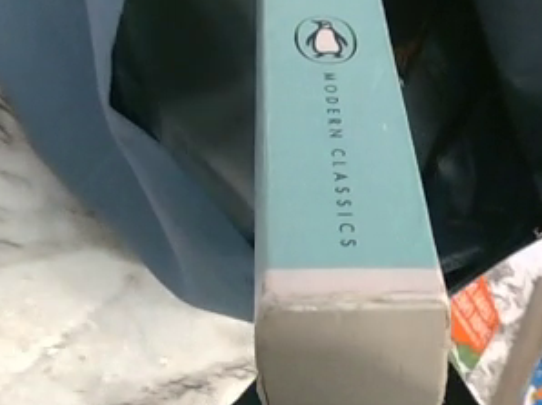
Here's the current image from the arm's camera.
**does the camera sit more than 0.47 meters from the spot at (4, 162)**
No

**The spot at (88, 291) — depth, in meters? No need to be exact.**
About 0.32 meters

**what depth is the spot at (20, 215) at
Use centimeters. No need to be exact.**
About 30 centimeters

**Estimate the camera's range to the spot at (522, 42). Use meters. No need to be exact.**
About 0.31 meters

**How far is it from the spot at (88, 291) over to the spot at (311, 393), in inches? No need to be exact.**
About 10 inches

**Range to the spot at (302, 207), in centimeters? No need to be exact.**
About 9 centimeters

